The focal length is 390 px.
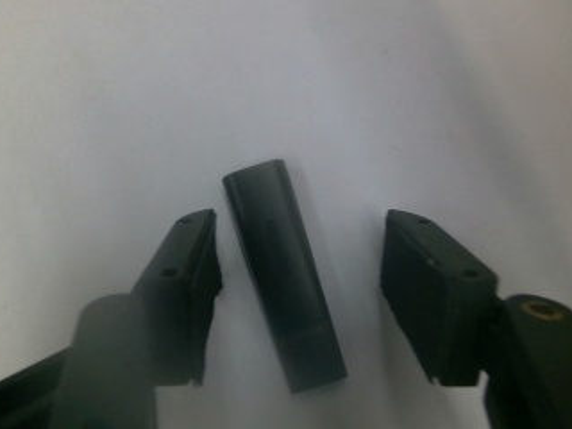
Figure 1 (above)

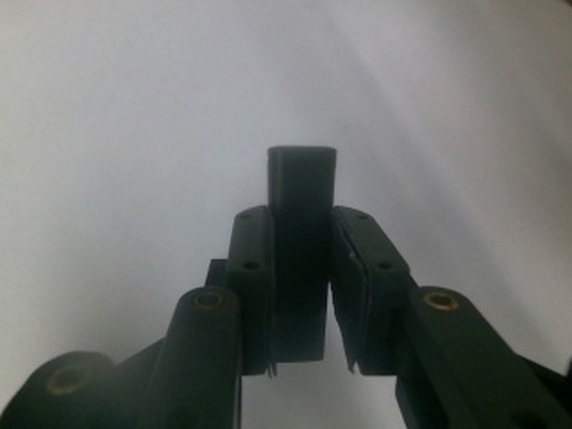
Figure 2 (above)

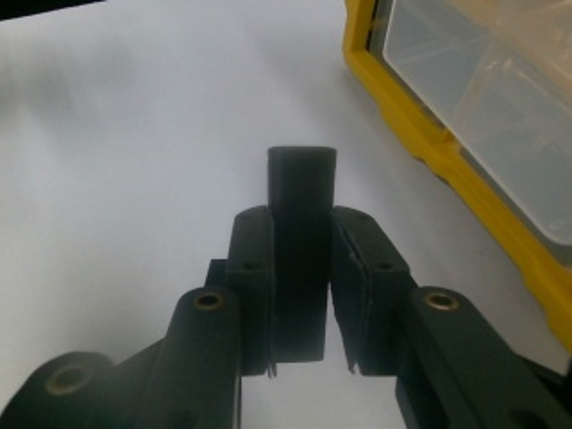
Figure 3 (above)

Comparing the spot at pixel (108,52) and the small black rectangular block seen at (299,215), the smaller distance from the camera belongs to the small black rectangular block seen at (299,215).
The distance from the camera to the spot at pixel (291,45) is 39 cm.
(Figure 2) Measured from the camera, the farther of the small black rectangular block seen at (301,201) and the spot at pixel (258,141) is the spot at pixel (258,141).
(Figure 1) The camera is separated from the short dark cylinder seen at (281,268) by 10 cm.
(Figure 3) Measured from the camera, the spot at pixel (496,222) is 25 cm away.
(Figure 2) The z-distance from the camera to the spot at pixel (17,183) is 17 cm.
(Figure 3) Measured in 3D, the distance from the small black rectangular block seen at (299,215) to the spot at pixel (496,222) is 21 cm.
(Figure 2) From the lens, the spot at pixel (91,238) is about 16 cm away.
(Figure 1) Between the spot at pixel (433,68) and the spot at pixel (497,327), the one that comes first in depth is the spot at pixel (497,327).
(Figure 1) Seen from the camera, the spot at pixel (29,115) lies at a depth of 12 cm.
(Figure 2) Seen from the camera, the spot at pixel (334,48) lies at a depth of 19 cm.
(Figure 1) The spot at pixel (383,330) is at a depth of 11 cm.
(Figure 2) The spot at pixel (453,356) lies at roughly 5 cm from the camera.
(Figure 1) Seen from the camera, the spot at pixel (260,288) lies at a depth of 11 cm.
